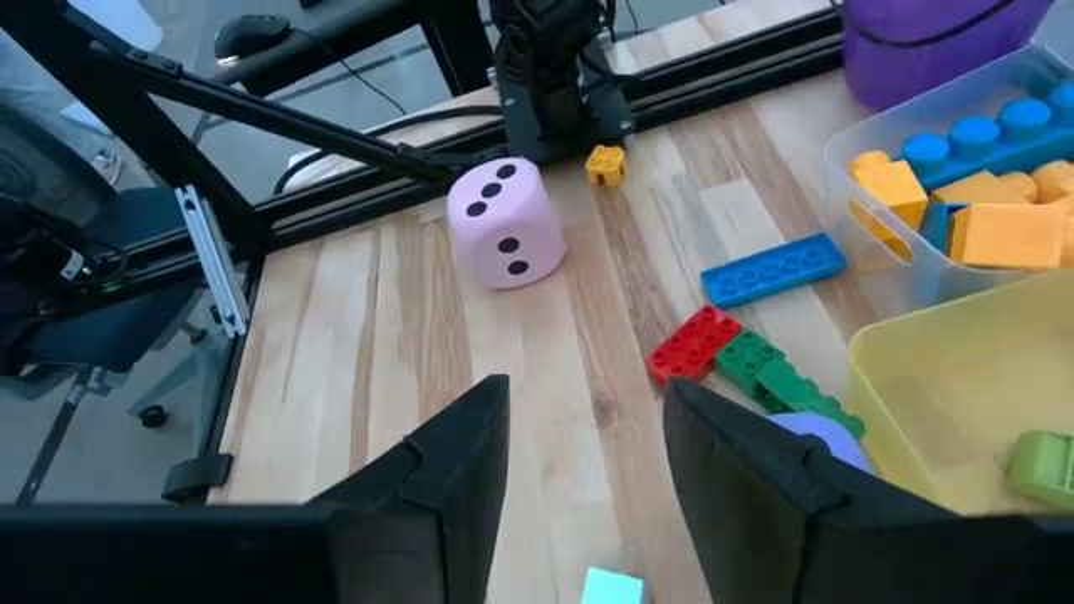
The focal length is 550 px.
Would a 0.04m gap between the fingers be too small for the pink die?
yes
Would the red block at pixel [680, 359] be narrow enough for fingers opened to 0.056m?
yes
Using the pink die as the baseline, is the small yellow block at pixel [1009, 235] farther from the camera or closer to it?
closer
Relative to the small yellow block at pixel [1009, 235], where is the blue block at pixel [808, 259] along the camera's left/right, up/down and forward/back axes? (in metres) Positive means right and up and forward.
[-0.04, +0.00, +0.12]
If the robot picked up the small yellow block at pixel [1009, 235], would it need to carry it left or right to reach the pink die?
left
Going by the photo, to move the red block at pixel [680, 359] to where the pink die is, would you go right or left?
left
